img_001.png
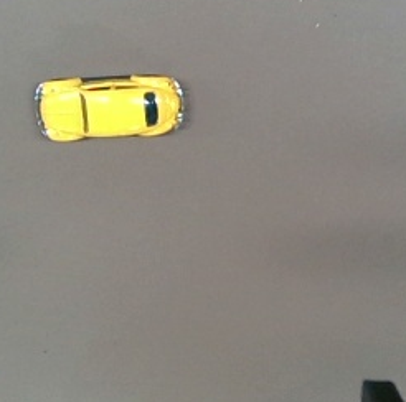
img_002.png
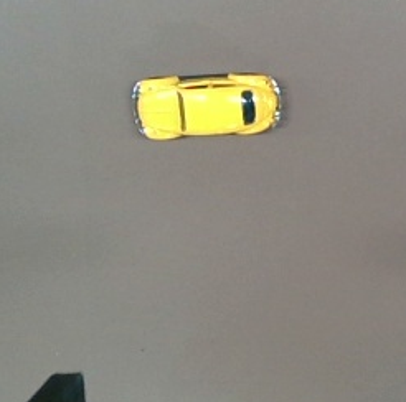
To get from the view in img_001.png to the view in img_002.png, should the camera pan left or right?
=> left
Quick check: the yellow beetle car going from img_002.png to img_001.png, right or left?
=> left
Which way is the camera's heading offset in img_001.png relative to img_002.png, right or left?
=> right
